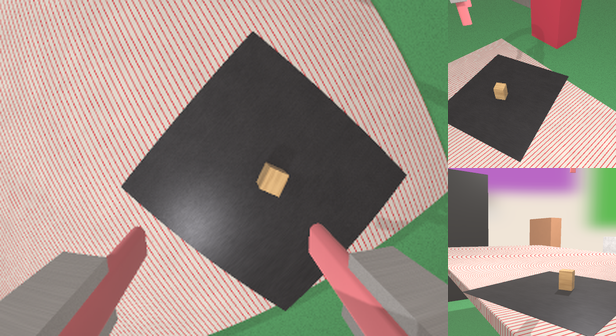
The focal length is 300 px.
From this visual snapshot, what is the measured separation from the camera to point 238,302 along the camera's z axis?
0.51 meters

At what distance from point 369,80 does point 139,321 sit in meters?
0.62

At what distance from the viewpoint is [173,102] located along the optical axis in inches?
18.03

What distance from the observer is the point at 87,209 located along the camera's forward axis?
49.0 centimetres

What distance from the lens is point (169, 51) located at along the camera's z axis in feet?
1.46

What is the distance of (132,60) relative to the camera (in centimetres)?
44.8

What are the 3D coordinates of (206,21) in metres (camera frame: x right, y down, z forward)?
(-0.030, -0.235, 0.436)

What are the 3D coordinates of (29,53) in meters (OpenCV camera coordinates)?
(-0.373, -0.201, 0.448)

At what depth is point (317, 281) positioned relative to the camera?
50.4 centimetres

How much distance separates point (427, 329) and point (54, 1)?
2.063ft

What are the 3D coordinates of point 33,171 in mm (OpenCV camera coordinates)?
(-358, 18, 483)

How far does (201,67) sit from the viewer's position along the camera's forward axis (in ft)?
1.47

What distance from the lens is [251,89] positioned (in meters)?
0.45

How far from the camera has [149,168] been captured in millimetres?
475
